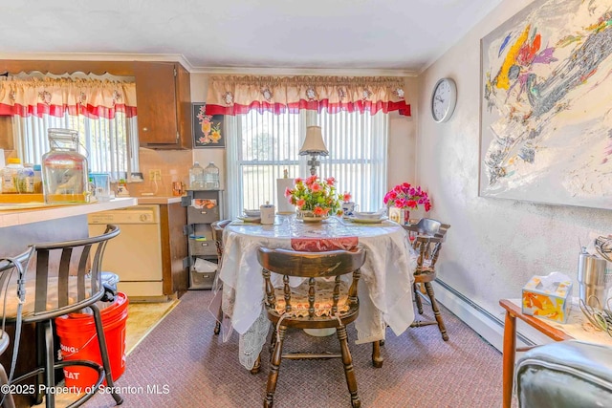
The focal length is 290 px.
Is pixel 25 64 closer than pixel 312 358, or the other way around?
pixel 312 358

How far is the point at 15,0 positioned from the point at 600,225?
360 centimetres

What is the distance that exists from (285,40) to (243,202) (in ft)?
5.55

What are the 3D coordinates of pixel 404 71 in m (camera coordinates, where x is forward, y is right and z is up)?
(3.24, 1.10, 1.48)

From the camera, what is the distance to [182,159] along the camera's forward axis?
10.6 ft

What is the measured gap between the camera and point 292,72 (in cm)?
317

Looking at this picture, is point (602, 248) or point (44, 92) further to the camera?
point (44, 92)

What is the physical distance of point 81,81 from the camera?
2.94m

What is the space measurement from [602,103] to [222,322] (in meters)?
2.39

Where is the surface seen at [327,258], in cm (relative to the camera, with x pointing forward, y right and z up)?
(127, 9, -24)

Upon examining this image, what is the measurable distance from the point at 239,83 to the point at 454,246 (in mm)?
2642

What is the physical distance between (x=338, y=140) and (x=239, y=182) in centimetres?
121

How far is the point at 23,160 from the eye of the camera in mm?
3090

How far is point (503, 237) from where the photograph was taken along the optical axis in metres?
1.94

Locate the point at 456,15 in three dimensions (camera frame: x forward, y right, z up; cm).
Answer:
(215, 111, 139)

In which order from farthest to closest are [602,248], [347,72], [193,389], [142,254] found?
[347,72], [142,254], [193,389], [602,248]

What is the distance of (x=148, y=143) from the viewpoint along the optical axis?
9.62 ft

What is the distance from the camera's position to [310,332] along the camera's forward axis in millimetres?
2137

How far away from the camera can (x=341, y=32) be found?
239 centimetres

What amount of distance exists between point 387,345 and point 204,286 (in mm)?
1936

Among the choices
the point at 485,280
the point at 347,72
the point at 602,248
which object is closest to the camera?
the point at 602,248

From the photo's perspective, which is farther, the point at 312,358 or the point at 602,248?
the point at 312,358

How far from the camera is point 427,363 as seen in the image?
178 cm
